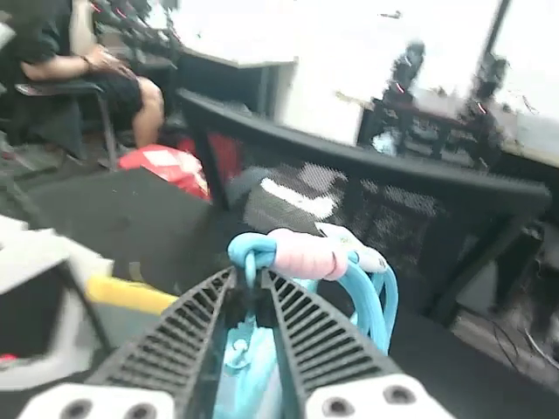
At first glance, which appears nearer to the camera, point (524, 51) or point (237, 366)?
point (237, 366)

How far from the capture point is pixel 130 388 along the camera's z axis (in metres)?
0.079

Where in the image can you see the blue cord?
(371, 301)

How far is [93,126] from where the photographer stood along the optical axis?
168.7cm

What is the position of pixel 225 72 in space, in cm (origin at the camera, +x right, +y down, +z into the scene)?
(-33.1, -75.2, 216.4)

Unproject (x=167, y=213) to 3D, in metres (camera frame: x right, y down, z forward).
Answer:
(-0.183, 0.006, 0.606)

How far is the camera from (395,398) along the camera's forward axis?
0.077m

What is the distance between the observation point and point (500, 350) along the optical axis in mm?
1325

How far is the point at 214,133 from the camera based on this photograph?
549 mm

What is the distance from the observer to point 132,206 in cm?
61.3

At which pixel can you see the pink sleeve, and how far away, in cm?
(301, 253), 14.9 cm

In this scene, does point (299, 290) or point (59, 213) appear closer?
point (299, 290)

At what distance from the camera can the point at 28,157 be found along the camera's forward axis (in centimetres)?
190.3

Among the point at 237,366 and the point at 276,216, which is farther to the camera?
the point at 276,216

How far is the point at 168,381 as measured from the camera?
84mm

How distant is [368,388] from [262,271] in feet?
0.201

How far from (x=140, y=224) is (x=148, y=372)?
523 mm

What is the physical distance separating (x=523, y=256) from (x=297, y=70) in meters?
1.653
